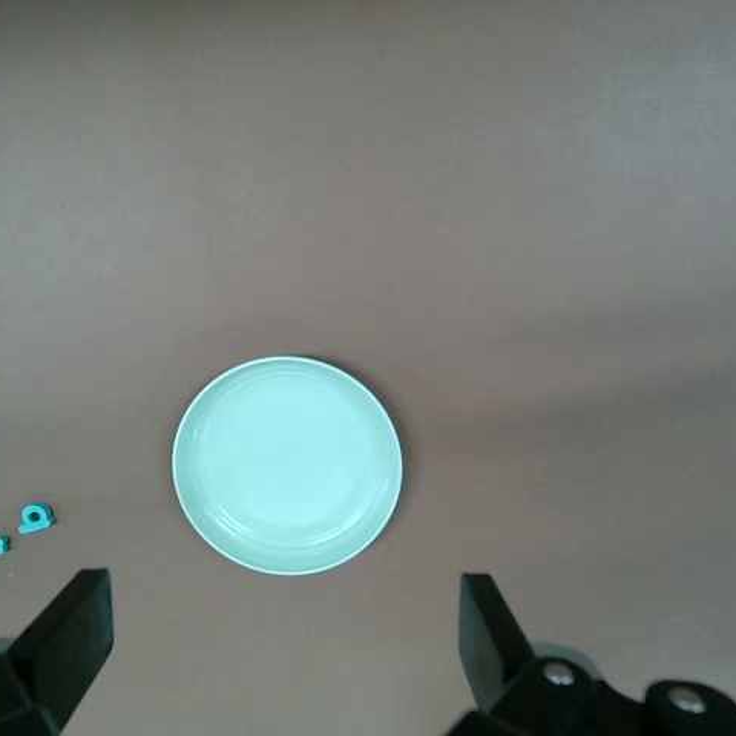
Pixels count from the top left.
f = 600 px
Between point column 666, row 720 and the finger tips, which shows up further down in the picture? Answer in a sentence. Point column 666, row 720 is further down in the picture.
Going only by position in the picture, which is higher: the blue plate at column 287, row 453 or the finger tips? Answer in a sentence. In the picture, the blue plate at column 287, row 453 appears higher than the finger tips.
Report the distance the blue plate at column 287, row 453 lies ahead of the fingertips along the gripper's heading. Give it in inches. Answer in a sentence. The blue plate lies ahead of the gripper tips, along the gripper axis, by 14.3 in.
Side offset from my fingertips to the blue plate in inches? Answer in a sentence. Relative to the jaws, the side-to-side position of the blue plate is 0.9 in left.
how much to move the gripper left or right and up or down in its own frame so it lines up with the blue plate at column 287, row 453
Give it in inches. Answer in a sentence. To line the gripper up with the blue plate at column 287, row 453 in its own frame, it should move 0.9 in left and 2.2 in down.
